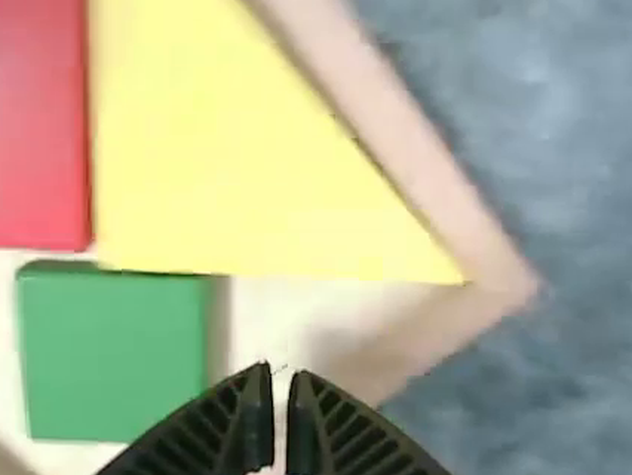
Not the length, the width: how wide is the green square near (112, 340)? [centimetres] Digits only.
3.5

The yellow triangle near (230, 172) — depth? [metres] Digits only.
0.119

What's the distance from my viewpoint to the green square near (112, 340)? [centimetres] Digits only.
12.7

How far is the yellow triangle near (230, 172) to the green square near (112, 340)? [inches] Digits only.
1.5

